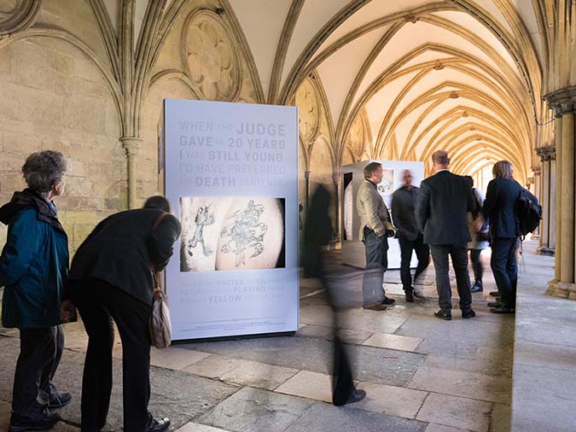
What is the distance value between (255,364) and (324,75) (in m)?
12.6

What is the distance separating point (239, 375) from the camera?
3.38m

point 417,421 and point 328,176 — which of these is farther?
point 328,176

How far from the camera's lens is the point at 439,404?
2.86m

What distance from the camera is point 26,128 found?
606 centimetres

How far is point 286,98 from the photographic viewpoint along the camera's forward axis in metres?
12.0

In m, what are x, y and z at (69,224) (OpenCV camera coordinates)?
(-3.22, 0.12, 6.81)

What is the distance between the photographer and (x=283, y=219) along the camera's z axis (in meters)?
4.40

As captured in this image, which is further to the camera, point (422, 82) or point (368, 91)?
point (422, 82)

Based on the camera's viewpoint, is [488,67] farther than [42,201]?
Yes

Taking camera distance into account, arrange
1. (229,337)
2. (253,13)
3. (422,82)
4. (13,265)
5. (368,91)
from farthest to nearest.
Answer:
(422,82)
(368,91)
(253,13)
(229,337)
(13,265)

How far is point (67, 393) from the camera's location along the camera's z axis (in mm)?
2924

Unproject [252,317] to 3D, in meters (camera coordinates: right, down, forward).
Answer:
(-0.33, 0.94, 4.33)

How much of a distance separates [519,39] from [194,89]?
21.5ft

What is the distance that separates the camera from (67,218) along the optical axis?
22.2 feet

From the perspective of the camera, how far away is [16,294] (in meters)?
2.38

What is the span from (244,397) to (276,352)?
3.27ft

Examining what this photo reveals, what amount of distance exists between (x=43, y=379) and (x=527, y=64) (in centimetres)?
1030

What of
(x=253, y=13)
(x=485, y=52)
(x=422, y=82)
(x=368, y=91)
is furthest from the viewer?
(x=422, y=82)

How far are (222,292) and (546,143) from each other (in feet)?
33.4

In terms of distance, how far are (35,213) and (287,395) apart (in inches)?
72.8

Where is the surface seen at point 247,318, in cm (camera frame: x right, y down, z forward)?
(-37, 95, 432)

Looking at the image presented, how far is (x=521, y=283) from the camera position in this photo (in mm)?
6099
